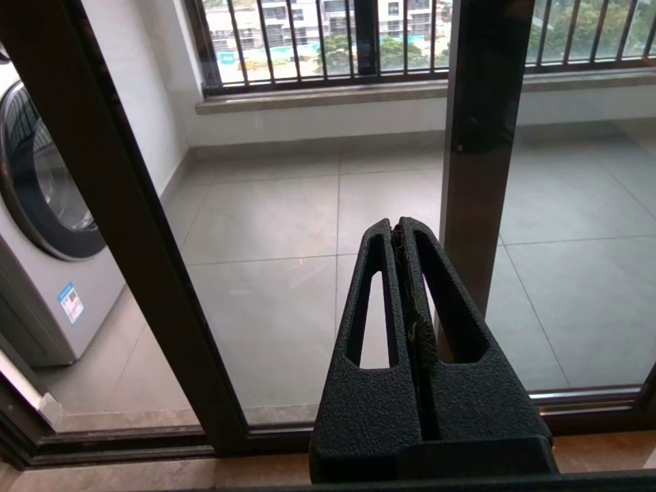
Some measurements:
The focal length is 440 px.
Check which of the point at (x=485, y=152) and the point at (x=31, y=460) is farther from the camera.
The point at (x=31, y=460)
Is the separation between the sill track at (x=128, y=444) and the camera under 0.57 m? (Y/N)
N
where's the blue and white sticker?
on the front of the washing machine
Tell me the distance from the viewpoint to the point at (x=566, y=447). (Unit: metres)
0.888 m
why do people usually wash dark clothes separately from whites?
so the dye doesn't stain the whites
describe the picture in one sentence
A black gripper points at a dark-framed sliding glass door, with a grey-tiled balcony, a front-loading washing machine and a railed window beyond it.
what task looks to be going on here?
No clear task yet; the gripper is closed and empty, facing a sliding glass door.
